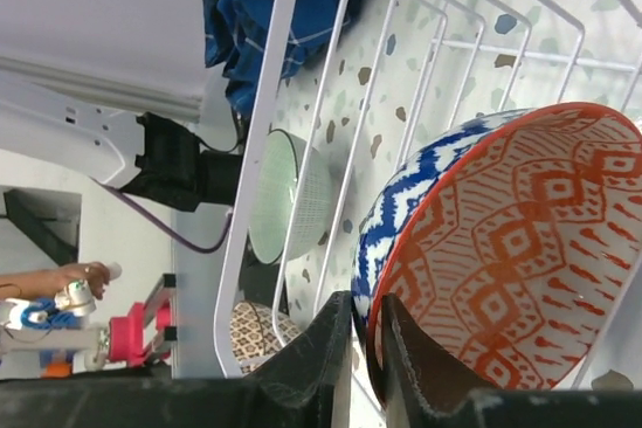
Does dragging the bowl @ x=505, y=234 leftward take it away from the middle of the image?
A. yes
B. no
B
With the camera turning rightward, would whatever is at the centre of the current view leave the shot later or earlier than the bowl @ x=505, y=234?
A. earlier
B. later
A
